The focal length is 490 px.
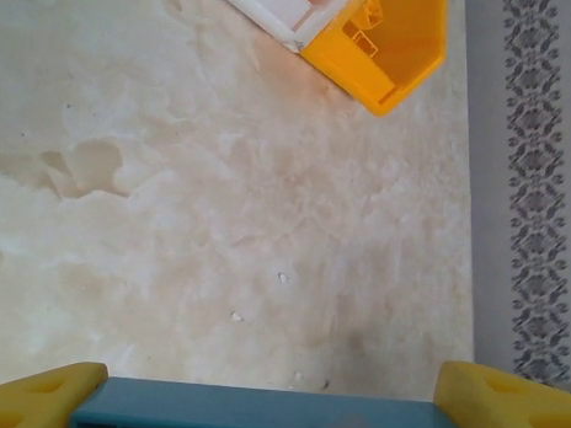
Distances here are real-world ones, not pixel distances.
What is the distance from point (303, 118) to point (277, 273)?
0.117 m

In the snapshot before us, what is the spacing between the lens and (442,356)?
578 mm

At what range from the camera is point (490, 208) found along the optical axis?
733 mm

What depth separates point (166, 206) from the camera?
25.4 centimetres

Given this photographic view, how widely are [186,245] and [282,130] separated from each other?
11.8 centimetres

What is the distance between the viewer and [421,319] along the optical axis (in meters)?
0.532

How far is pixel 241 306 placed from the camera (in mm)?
300

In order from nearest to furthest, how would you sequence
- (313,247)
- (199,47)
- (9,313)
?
(9,313) → (199,47) → (313,247)

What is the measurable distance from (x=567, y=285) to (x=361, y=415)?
70.5cm

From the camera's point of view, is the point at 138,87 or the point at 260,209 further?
the point at 260,209

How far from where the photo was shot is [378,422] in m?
0.077

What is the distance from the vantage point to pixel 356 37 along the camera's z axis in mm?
374

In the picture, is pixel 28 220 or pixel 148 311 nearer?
pixel 28 220

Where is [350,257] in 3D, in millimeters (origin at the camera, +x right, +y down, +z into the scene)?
(54, 37, 409)

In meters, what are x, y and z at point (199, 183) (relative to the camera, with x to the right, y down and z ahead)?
(-0.049, -0.017, 0.274)

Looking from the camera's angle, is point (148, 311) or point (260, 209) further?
point (260, 209)

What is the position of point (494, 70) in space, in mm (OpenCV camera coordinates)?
(313, -215, 734)

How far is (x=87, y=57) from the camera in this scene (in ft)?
0.718

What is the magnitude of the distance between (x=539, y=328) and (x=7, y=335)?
2.288 feet

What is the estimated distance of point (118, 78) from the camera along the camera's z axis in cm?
23.2

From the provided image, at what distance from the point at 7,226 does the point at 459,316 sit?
1.873 ft

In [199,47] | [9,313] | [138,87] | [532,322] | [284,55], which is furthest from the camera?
[532,322]

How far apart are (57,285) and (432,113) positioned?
48.4 cm
